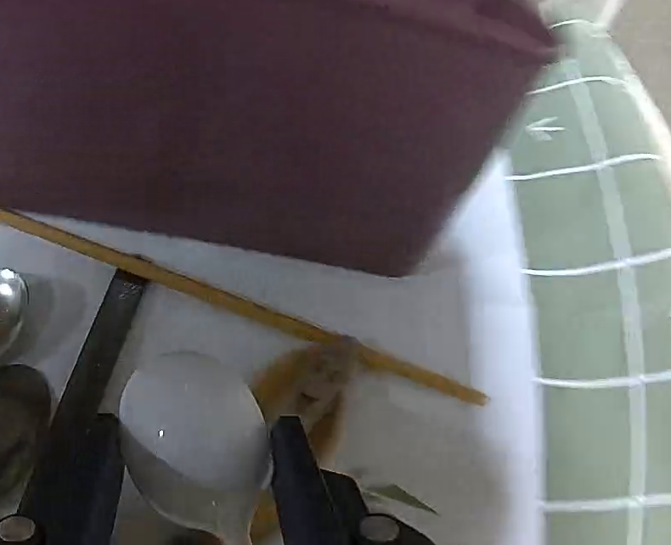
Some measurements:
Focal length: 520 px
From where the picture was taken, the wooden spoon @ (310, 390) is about 15.4 centimeters away.
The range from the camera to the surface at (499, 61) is 12.0 centimeters.
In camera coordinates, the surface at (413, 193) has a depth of 16.1 centimeters.
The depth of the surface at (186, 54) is 11.6 centimeters.
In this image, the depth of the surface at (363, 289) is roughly 19.0 centimeters.
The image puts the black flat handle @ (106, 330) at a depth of 15.4 centimeters.
